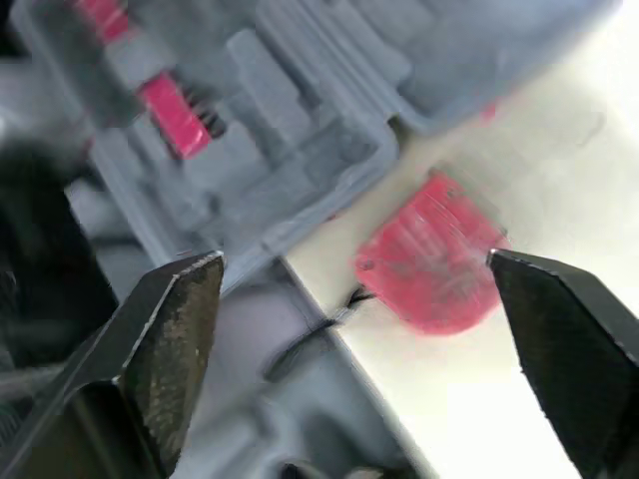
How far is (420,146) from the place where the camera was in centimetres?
19.1

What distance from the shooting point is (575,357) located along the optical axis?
6.7 centimetres

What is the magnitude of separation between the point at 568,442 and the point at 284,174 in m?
0.149

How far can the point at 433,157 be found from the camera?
0.189 metres

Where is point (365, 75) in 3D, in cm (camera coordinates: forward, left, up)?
(18.7, -2.3, 7.9)

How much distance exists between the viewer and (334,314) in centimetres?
18.1

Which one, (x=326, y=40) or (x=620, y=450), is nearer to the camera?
(x=620, y=450)

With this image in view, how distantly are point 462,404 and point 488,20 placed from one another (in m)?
0.182

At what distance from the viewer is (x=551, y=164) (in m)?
0.187

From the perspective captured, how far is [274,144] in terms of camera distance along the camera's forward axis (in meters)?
0.190

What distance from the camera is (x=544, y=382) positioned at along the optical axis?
0.252 feet

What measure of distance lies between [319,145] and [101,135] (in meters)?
0.105

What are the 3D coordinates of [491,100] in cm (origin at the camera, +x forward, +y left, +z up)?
(18.3, -8.2, 6.5)

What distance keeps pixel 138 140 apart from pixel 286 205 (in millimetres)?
78

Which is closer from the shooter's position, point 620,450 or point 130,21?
point 620,450

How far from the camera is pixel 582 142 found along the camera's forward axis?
0.188m

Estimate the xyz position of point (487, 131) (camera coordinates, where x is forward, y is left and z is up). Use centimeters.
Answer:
(19.1, -8.3, 5.3)

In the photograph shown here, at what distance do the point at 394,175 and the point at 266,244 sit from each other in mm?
72

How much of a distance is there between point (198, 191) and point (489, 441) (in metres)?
0.174

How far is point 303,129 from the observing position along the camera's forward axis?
0.191 metres

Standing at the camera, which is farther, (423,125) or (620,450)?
(423,125)
